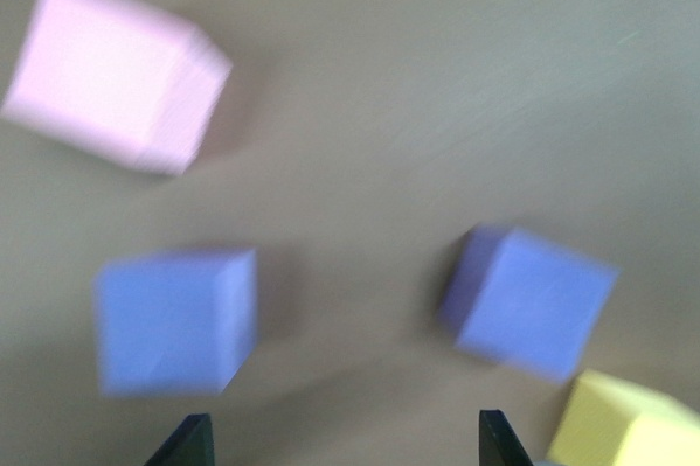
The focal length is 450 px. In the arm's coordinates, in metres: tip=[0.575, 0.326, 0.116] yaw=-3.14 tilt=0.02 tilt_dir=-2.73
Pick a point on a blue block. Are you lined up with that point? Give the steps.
Blue block: at (175, 311)
Where the gripper would land: (354, 330)
Error right in the picture ≈ -0.085 m
Error up in the picture ≈ 0.027 m
Picture right, in the arm's axes = (cos(yaw), sin(yaw)) = (cos(-3.14), sin(-3.14)) = (-1.000, -0.002)
Picture up, in the arm's axes = (-sin(yaw), cos(yaw)) = (0.002, -1.000)
Move = error right × picture right + error up × picture up = -0.085 × (-1.000, -0.002) + 0.027 × (0.002, -1.000) = (0.085, -0.027) m
Goal = tip + move = (0.575, 0.326) + (0.085, -0.027) = (0.660, 0.299) m
Distance to move = √(0.085² + (-0.027)²) = 0.089 m
Lined up (within 0.02 m)? 0.089 ≥ 0.02, so no
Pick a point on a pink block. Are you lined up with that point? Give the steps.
Pink block: at (120, 78)
Where the gripper would land: (354, 330)
Error right in the picture ≈ -0.101 m
Error up in the picture ≈ 0.135 m
Picture right, in the arm's axes = (cos(yaw), sin(yaw)) = (cos(-3.14), sin(-3.14)) = (-1.000, -0.002)
Picture up, in the arm's axes = (-sin(yaw), cos(yaw)) = (0.002, -1.000)
Move = error right × picture right + error up × picture up = -0.101 × (-1.000, -0.002) + 0.135 × (0.002, -1.000) = (0.101, -0.135) m
Goal = tip + move = (0.575, 0.326) + (0.101, -0.135) = (0.676, 0.191) m
Distance to move = √(0.101² + (-0.135)²) = 0.169 m
Lined up (within 0.02 m)? 0.169 ≥ 0.02, so no
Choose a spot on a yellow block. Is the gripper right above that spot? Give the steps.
Yellow block: at (626, 435)
Where the gripper would land: (354, 330)
Error right in the picture ≈ 0.148 m
Error up in the picture ≈ -0.047 m
Picture right, in the arm's axes = (cos(yaw), sin(yaw)) = (cos(-3.14), sin(-3.14)) = (-1.000, -0.002)
Picture up, in the arm's axes = (-sin(yaw), cos(yaw)) = (0.002, -1.000)
Move = error right × picture right + error up × picture up = 0.148 × (-1.000, -0.002) + (-0.047) × (0.002, -1.000) = (-0.148, 0.047) m
Goal = tip + move = (0.575, 0.326) + (-0.148, 0.047) = (0.427, 0.373) m
Distance to move = √((-0.148)² + 0.047²) = 0.155 m
Lined up (within 0.02 m)? 0.155 ≥ 0.02, so no
